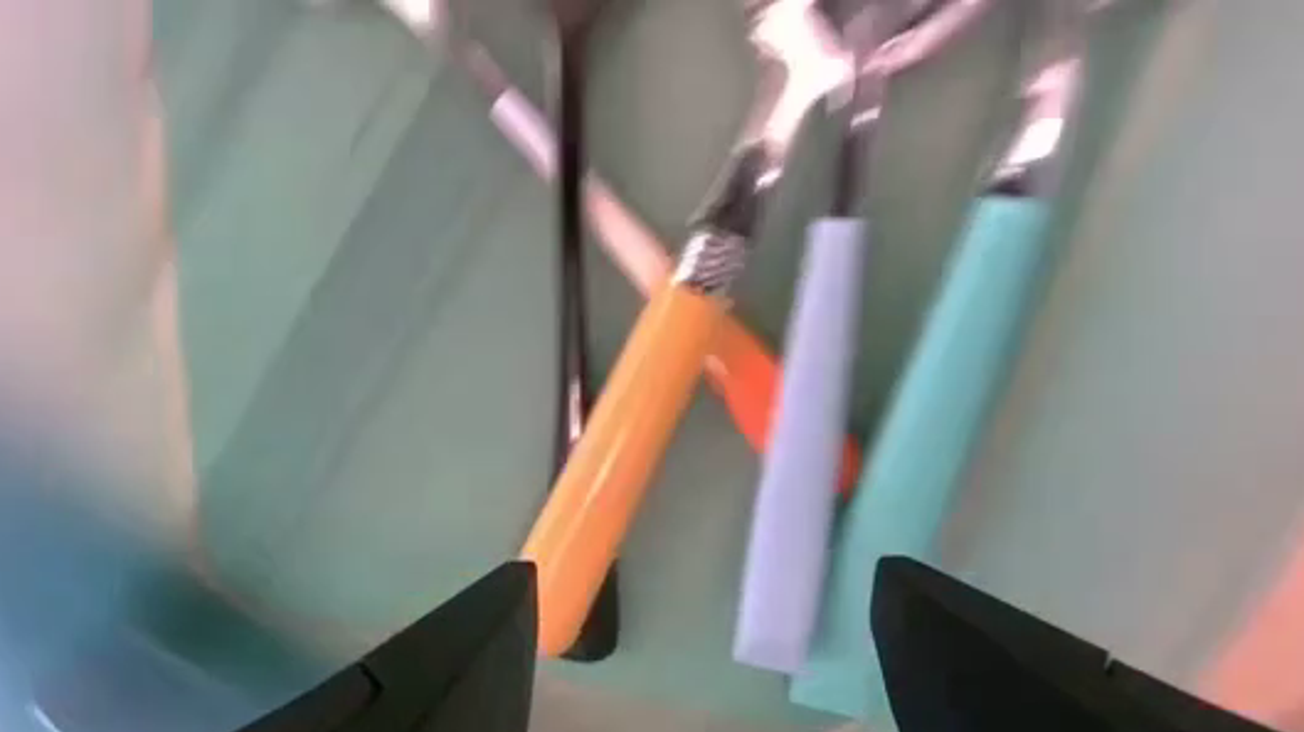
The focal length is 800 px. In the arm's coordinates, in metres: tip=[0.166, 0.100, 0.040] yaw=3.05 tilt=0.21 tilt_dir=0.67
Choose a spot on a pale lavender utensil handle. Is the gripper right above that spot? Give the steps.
Pale lavender utensil handle: pixel (792, 513)
Where the gripper would land: (728, 420)
Gap right in the image ≈ 0.013 m
Gap up in the image ≈ -0.010 m
Image right, in the arm's axes = (cos(yaw), sin(yaw)) = (cos(3.05), sin(3.05)) = (-0.996, 0.091)
Image up, in the arm's axes = (-sin(yaw), cos(yaw)) = (-0.091, -0.996)
Move = gap right · image right + gap up · image up = 0.013 · (-0.996, 0.091) + (-0.010) · (-0.091, -0.996) = (-0.012, 0.011) m
Target = tip + move = (0.166, 0.100) + (-0.012, 0.011) = (0.154, 0.111) m
Distance to move = √((-0.012)² + 0.011²) = 0.016 m
Lined up (within 0.02 m)? 0.016 < 0.02, so yes
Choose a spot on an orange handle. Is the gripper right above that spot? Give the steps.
Orange handle: pixel (595, 494)
Where the gripper would land: (728, 420)
Gap right in the image ≈ -0.024 m
Gap up in the image ≈ -0.009 m
Image right, in the arm's axes = (cos(yaw), sin(yaw)) = (cos(3.05), sin(3.05)) = (-0.996, 0.091)
Image up, in the arm's axes = (-sin(yaw), cos(yaw)) = (-0.091, -0.996)
Move = gap right · image right + gap up · image up = -0.024 · (-0.996, 0.091) + (-0.009) · (-0.091, -0.996) = (0.025, 0.007) m
Target = tip + move = (0.166, 0.100) + (0.025, 0.007) = (0.191, 0.107) m
Distance to move = √(0.025² + 0.007²) = 0.026 m
Lined up (within 0.02 m)? 0.026 ≥ 0.02, so no
